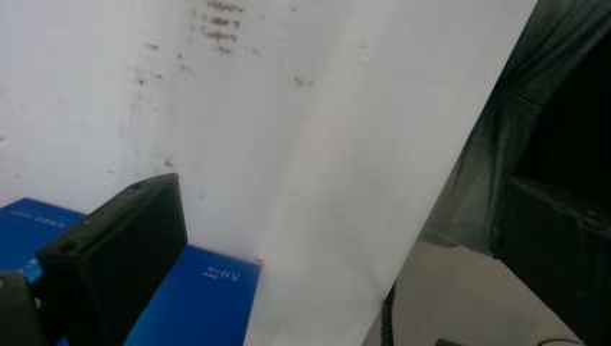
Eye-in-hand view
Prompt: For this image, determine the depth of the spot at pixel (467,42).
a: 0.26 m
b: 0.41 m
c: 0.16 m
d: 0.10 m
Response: a

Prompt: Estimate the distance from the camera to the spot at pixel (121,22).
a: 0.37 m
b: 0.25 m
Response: b

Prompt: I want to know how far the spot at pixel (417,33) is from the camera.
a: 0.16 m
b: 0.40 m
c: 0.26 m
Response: c

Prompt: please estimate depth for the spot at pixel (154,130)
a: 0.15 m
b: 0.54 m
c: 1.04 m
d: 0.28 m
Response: d

